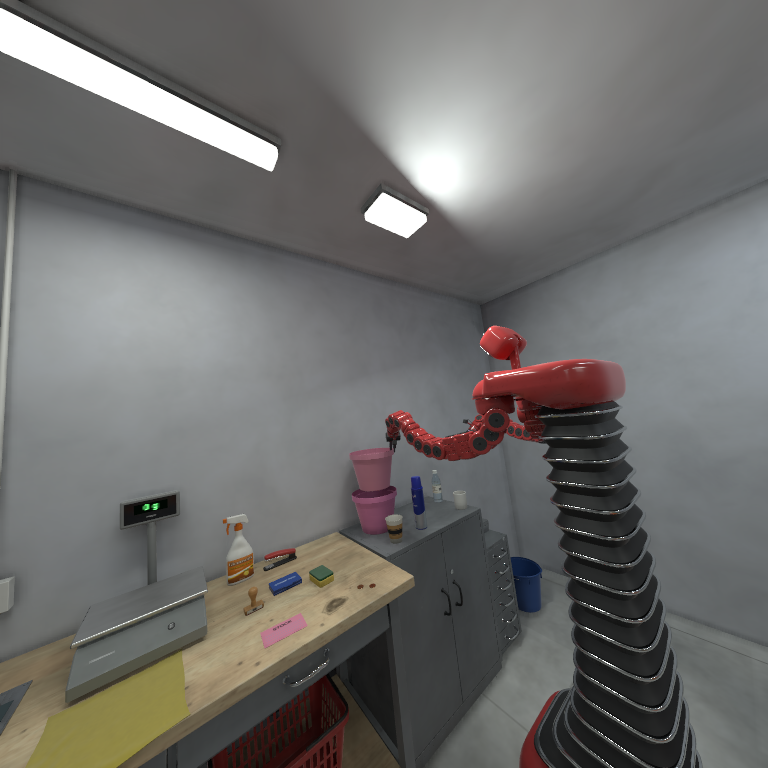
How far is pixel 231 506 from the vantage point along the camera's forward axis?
1.282m

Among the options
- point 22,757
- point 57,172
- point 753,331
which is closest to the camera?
point 22,757

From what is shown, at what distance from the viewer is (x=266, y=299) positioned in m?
1.539

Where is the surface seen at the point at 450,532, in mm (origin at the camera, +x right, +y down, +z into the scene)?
(367, 820, 1495)

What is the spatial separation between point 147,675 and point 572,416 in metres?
1.445

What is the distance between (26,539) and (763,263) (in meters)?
3.608

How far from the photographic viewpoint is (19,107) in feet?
2.757

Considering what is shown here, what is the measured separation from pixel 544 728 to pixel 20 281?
2588mm

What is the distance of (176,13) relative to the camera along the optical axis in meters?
0.689

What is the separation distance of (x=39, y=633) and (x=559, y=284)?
3455 millimetres

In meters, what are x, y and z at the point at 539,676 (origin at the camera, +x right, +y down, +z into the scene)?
(0.868, 1.633, 1.512)

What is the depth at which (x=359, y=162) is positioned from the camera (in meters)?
1.144

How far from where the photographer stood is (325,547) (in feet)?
4.544

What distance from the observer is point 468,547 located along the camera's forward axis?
5.129 feet

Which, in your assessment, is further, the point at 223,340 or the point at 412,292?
the point at 412,292

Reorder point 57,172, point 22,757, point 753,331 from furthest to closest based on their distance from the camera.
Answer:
point 753,331, point 57,172, point 22,757

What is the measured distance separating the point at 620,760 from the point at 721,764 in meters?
0.826

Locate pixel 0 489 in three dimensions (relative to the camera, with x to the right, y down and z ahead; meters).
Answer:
(-1.276, 0.351, 0.901)

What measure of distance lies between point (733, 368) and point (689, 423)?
0.389 m

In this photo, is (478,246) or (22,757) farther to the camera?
(478,246)

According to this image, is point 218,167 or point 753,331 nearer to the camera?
point 218,167

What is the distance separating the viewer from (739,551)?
1.605 metres

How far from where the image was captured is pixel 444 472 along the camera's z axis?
218.9 cm
